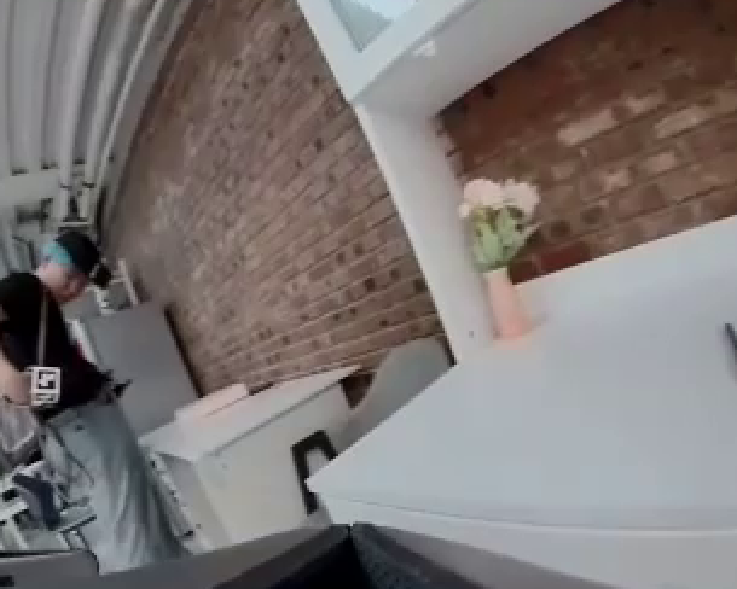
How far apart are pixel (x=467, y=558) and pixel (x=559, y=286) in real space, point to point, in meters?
Estimated: 0.735m.
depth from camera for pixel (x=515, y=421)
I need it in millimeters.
Roughly 336mm from the viewpoint.
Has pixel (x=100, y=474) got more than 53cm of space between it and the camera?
Yes
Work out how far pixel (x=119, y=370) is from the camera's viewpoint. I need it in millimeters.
Estimated at 1855mm.
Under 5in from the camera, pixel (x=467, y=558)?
Yes
